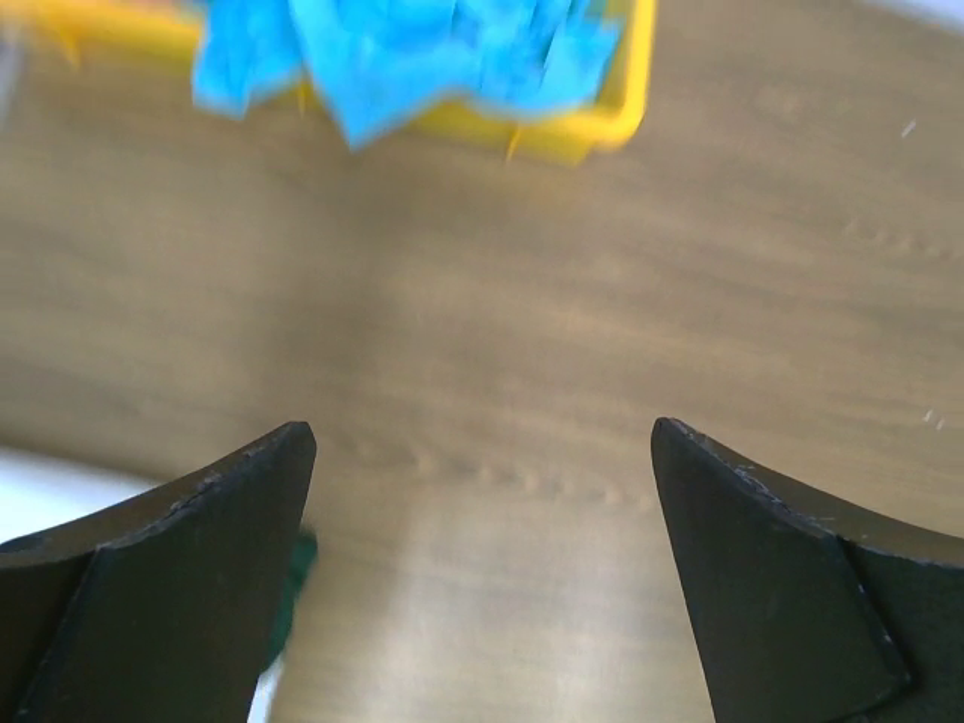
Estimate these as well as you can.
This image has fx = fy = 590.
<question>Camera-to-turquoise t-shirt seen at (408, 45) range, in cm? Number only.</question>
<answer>27</answer>
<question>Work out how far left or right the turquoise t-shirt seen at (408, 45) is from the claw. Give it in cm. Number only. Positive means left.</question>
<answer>+3</answer>
